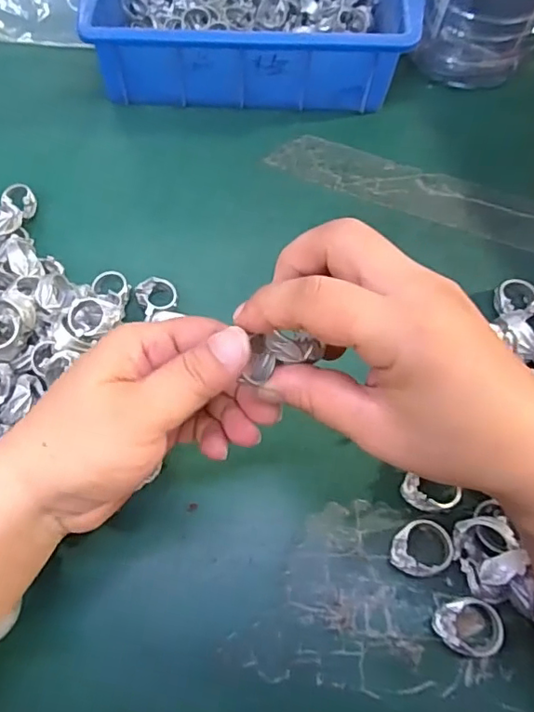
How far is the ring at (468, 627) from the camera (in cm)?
25.9
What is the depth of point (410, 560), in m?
0.271
